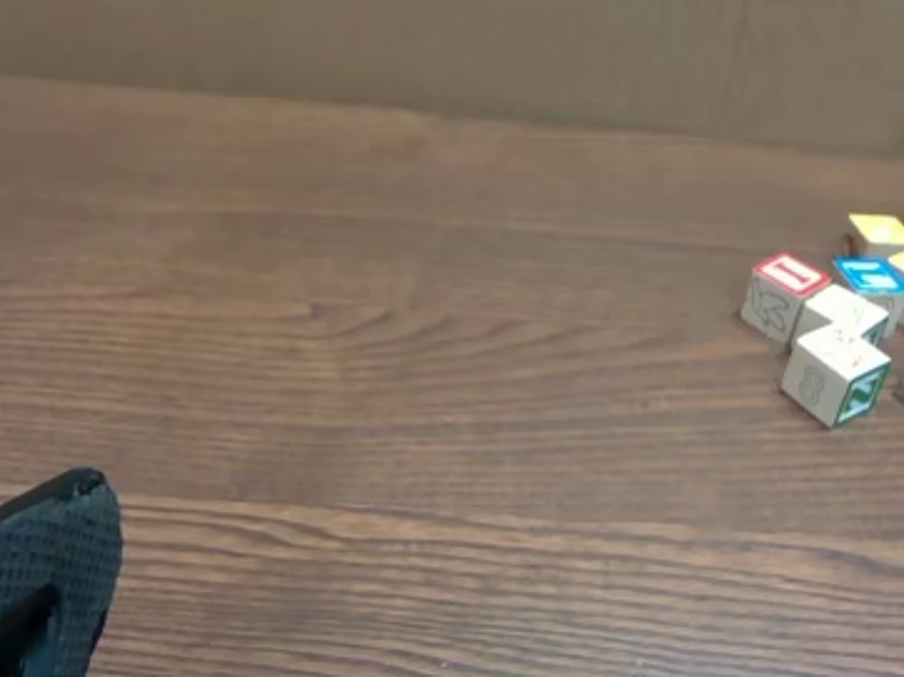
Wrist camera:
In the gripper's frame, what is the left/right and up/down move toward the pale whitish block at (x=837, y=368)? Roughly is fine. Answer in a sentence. The sideways and vertical offset from the gripper's axis to the pale whitish block at (x=837, y=368) is 5 in to the right and 5 in down.
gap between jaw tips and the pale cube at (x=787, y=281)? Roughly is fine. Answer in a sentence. The pale cube at (x=787, y=281) is located 13 in from the end effector's fingertips.
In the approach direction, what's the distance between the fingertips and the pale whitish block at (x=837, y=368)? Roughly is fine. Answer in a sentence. Along the gripper's pointing direction, the pale whitish block at (x=837, y=368) lies ahead of the fingertips by 9 in.
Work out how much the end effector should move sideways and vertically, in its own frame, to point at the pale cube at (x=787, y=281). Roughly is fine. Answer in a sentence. The alignment correction needed for the pale cube at (x=787, y=281) in the gripper's frame is 5 in to the right and 5 in down.
